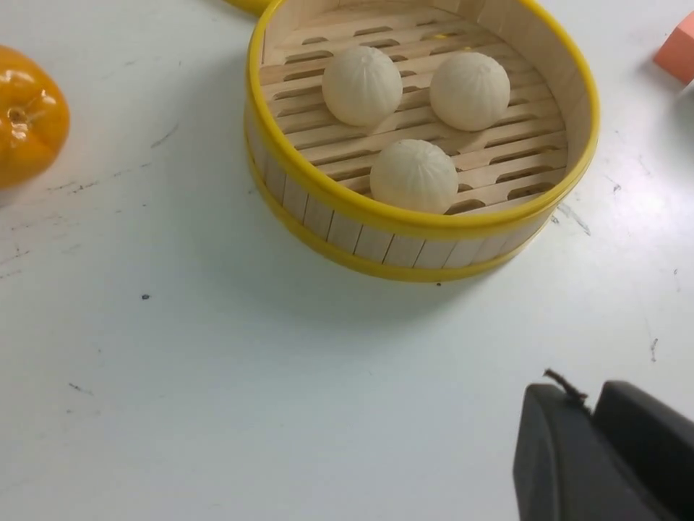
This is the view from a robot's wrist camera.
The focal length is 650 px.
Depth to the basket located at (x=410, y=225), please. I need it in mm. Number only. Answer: 350
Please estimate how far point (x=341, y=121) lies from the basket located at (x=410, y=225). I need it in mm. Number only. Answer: 103
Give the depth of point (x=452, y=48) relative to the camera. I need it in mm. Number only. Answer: 466
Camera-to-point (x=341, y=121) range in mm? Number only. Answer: 416
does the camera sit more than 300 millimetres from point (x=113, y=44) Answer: Yes
